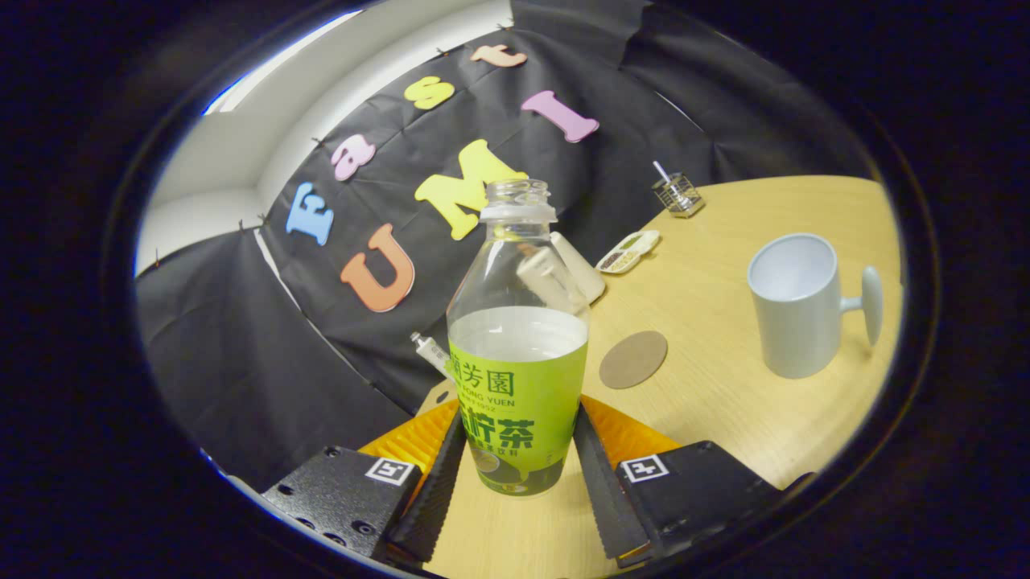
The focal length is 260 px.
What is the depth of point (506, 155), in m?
0.74
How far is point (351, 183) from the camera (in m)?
0.77
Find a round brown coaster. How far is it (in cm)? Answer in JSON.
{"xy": [634, 359], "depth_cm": 29.1}
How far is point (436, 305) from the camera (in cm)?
83.6
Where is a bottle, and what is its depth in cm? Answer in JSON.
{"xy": [520, 306], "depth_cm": 8.8}
